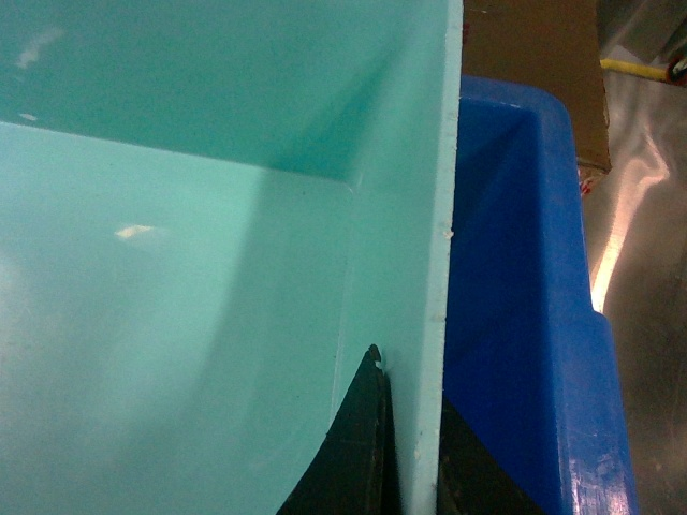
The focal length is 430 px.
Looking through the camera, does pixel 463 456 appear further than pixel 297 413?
No

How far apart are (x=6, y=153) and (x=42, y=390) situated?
0.099 m

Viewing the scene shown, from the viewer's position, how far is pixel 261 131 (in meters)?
0.173

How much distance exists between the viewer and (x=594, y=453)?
12.0 cm

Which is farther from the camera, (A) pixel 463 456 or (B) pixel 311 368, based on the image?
(B) pixel 311 368

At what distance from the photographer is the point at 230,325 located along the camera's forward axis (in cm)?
16.8

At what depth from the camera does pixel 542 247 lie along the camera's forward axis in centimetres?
15.1

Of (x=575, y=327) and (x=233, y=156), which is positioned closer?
(x=575, y=327)

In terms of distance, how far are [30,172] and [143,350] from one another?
0.298 feet

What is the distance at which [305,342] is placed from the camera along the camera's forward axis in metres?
0.168

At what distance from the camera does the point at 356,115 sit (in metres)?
0.156

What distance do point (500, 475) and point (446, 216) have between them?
0.042 meters

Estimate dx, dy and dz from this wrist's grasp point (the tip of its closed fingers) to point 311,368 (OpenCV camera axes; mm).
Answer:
(-25, 16, 63)

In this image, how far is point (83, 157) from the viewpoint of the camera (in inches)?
7.21

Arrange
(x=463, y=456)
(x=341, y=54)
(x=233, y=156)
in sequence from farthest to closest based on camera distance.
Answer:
(x=233, y=156), (x=341, y=54), (x=463, y=456)

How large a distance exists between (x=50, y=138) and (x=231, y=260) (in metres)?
0.096

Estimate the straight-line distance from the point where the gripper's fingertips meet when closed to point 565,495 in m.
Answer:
0.062

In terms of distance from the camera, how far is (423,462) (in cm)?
6.6

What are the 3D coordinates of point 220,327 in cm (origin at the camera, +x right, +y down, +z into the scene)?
(-5.1, 2.4, 16.7)

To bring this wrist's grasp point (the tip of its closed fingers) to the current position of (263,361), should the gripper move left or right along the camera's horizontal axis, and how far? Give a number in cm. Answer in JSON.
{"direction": "left", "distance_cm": 4.3}

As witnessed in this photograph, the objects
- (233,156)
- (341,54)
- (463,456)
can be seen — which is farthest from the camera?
(233,156)

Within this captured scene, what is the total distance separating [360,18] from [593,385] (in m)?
0.127

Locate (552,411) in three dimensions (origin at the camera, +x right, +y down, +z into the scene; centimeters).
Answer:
(5.8, 4.2, 12.5)

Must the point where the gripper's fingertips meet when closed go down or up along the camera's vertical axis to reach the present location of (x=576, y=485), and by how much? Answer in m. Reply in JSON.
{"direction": "down", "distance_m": 0.036}

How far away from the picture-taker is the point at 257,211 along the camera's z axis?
0.184 meters

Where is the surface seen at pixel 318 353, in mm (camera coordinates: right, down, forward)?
(-13, 33, 166)
